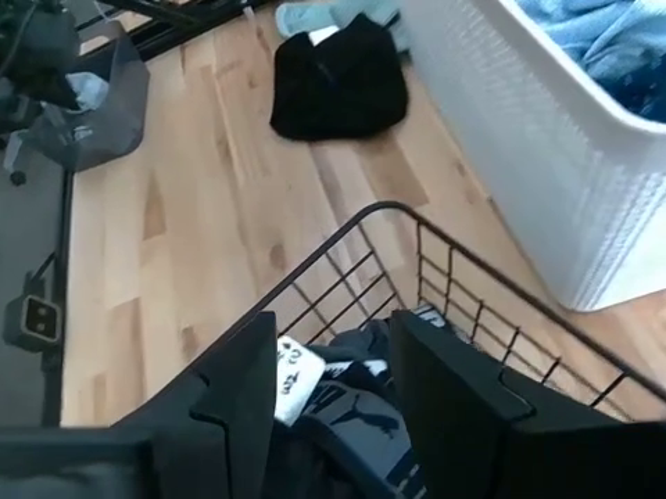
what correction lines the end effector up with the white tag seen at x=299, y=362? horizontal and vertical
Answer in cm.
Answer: Left 1.0 centimeters, down 10.4 centimeters.
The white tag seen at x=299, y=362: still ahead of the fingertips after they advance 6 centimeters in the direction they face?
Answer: Yes.
